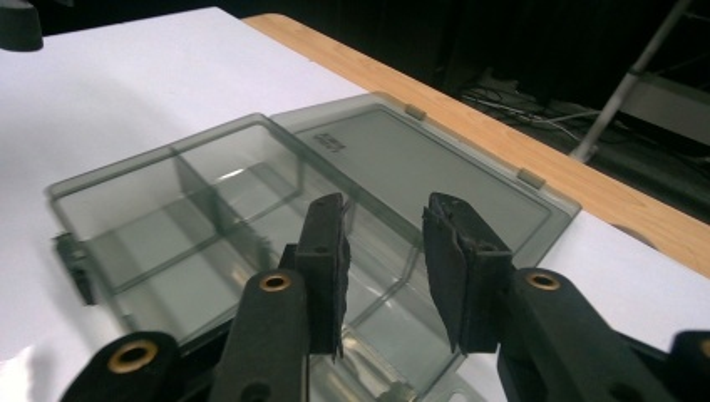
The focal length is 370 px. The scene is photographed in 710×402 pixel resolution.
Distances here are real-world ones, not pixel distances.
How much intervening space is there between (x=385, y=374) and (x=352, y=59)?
0.401 m

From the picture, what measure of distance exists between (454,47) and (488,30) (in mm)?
313

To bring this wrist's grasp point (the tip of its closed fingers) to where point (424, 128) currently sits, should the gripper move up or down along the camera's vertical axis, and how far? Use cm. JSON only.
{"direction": "up", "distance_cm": 7.3}

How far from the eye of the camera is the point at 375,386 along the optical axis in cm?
17.1

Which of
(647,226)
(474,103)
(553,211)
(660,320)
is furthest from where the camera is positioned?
(474,103)

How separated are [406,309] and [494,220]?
0.102m

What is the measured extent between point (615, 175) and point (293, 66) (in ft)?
5.053

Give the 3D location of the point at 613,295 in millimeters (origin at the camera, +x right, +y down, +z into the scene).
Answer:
(161, 59, 224)

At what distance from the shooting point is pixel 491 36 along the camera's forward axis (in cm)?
165.9

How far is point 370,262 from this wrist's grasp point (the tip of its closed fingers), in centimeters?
11.4

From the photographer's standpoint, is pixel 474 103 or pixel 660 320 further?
pixel 474 103

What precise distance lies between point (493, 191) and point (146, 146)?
0.884ft

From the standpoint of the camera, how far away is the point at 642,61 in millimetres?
1182

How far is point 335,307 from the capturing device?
7.4cm

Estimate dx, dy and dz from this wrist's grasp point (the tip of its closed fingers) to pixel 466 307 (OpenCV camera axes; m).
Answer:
(0.014, 0.015, -0.038)

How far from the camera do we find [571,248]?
0.815ft

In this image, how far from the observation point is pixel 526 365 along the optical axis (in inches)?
2.51

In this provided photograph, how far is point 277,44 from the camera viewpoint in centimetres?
43.7

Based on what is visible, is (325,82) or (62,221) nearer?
(62,221)

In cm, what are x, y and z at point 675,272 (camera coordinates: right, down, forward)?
(21.5, 4.8, 24.2)

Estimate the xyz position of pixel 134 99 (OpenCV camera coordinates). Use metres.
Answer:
(-0.196, -0.091, 0.323)

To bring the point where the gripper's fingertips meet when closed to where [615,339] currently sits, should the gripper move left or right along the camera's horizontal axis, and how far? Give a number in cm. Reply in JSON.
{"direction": "right", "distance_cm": 3.0}

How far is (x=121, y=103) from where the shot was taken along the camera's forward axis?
1.039 feet

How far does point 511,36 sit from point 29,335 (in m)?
2.047

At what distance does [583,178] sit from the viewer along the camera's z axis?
1.114 feet

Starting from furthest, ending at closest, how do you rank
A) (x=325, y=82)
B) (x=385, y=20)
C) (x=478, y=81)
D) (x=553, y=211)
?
(x=478, y=81), (x=385, y=20), (x=325, y=82), (x=553, y=211)

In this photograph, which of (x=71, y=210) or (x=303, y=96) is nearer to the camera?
(x=71, y=210)
